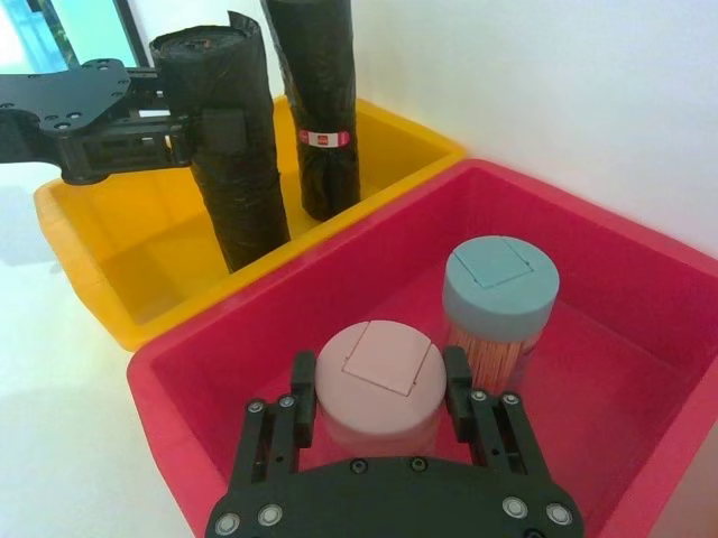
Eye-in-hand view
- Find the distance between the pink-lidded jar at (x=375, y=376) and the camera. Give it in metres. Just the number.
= 0.156
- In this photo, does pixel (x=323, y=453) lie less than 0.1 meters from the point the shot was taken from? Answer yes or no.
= no
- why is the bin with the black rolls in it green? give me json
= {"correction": "the bin with the black rolls isn't green, it's yellow", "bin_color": "yellow"}
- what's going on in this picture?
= two robot grippers are working over a yellow bin with black rolls in it and a red bin with two lidded containers, one of which is between the nearer gripper's fingers.
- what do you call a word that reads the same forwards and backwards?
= it's called a palindrome.
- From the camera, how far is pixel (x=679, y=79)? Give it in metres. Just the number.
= 0.194
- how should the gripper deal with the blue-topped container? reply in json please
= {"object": "blue-topped container", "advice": "grip it gently around the sides and keep it upright so the thin sticks inside don't spill if the lid opens"}
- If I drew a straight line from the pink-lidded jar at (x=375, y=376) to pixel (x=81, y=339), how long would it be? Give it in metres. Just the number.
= 0.225
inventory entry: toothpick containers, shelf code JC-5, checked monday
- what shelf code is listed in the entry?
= the shelf code listed is JC-5.
